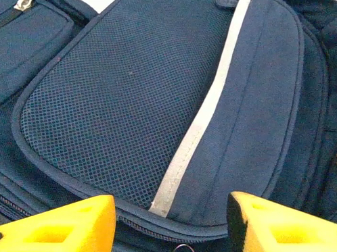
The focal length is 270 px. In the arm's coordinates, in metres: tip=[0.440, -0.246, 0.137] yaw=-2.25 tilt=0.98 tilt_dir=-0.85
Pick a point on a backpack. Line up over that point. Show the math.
Backpack: at (155, 81)
Where the gripper would land: (148, 221)
Gap right in the image ≈ 0.005 m
Gap up in the image ≈ 0.090 m
Image right, in the arm's axes = (cos(yaw), sin(yaw)) = (cos(-2.25), sin(-2.25)) = (-0.628, -0.778)
Image up, in the arm's axes = (-sin(yaw), cos(yaw)) = (0.778, -0.628)
Move = gap right × image right + gap up × image up = 0.005 × (-0.628, -0.778) + 0.090 × (0.778, -0.628) = (0.067, -0.060) m
New position = tip + move = (0.440, -0.246) + (0.067, -0.060) = (0.507, -0.306) m
Length of the move = √(0.067² + (-0.060)²) = 0.090 m
Lined up before the move (within 0.02 m)? 0.090 ≥ 0.02, so no
